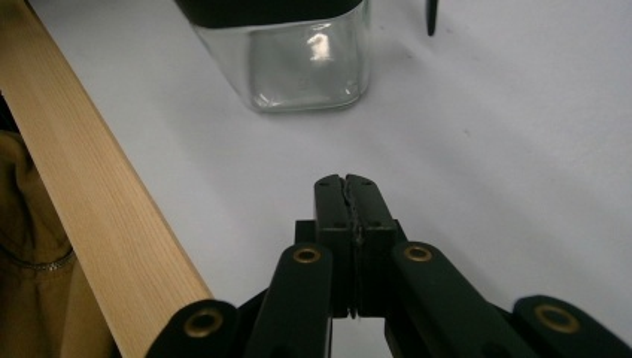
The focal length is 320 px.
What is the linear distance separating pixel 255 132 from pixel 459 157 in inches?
4.35

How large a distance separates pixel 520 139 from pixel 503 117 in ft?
0.048

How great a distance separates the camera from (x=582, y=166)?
0.504ft

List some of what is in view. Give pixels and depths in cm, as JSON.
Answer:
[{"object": "wooden strip", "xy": [91, 196], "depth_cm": 19.1}]

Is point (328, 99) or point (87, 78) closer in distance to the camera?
point (328, 99)

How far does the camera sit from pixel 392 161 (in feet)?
0.551

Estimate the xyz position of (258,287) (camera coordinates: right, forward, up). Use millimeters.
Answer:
(-28, 159, -53)

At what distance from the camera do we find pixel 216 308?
59 mm

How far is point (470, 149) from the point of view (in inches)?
6.47

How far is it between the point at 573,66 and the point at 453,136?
0.073 metres

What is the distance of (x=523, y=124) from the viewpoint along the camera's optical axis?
0.537ft

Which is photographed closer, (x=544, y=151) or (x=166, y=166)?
(x=544, y=151)

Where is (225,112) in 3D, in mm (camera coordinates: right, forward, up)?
(-53, 191, 40)

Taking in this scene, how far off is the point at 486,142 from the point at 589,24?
3.52 inches

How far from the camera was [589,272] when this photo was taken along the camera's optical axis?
0.141 metres

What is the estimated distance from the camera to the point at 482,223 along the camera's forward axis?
0.153m

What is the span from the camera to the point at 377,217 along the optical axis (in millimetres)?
83

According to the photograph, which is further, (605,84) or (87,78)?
(87,78)
